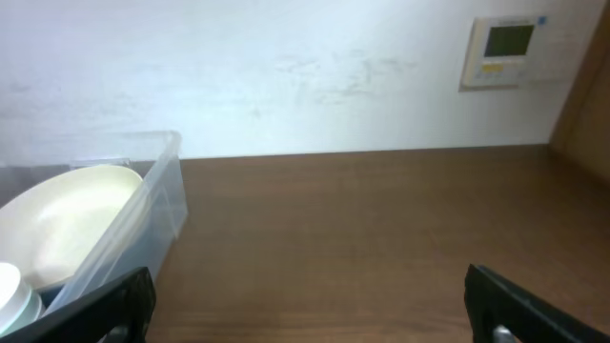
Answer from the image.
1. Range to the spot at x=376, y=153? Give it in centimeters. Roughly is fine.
68 cm
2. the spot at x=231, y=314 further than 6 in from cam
yes
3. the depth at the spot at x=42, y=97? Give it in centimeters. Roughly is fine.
61 cm
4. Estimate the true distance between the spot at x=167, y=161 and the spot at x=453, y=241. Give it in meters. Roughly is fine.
0.41 m
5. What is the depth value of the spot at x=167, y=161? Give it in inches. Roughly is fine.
16 in
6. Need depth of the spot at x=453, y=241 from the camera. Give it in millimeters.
438 mm
